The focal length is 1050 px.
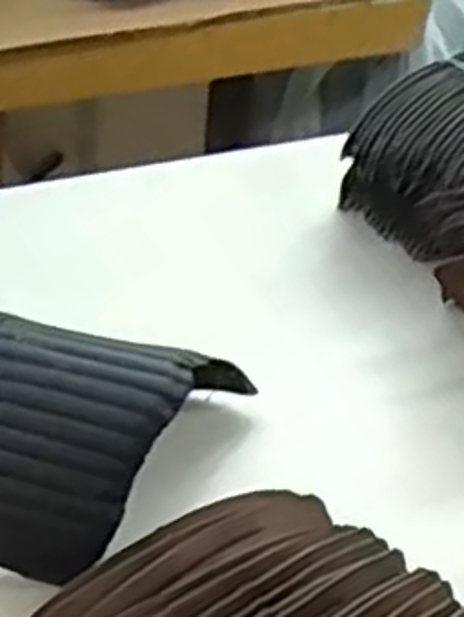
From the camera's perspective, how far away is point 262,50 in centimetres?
78.8

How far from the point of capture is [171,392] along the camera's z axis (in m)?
0.446

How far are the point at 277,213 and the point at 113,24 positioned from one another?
185 millimetres

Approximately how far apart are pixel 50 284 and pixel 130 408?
0.278m

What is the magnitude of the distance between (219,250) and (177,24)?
0.571ft

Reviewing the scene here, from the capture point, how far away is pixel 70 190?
2.137 ft

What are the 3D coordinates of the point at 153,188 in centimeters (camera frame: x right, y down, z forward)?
(-5.0, -7.7, 67.0)

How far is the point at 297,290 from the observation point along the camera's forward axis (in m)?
0.591

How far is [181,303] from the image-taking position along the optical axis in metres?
0.739

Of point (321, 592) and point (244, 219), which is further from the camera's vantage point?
point (244, 219)

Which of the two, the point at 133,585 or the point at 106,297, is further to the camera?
the point at 106,297

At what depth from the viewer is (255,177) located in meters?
0.682

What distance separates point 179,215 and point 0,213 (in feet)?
0.384

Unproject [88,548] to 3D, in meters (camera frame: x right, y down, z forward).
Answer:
(-0.061, 0.102, 0.440)

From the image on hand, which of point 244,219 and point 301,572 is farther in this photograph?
point 244,219

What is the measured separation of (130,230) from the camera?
0.685 meters

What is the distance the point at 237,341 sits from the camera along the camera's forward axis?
56.2 cm

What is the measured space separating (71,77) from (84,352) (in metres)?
0.344

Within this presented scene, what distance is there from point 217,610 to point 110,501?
6.5cm

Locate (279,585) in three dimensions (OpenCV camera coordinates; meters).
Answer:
(0.019, 0.109, 0.417)

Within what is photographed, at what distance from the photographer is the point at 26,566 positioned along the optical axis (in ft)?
1.447

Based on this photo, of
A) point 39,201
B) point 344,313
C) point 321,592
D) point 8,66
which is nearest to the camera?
point 321,592

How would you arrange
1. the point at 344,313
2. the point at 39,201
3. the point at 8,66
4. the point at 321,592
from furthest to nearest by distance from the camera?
the point at 8,66 → the point at 39,201 → the point at 344,313 → the point at 321,592
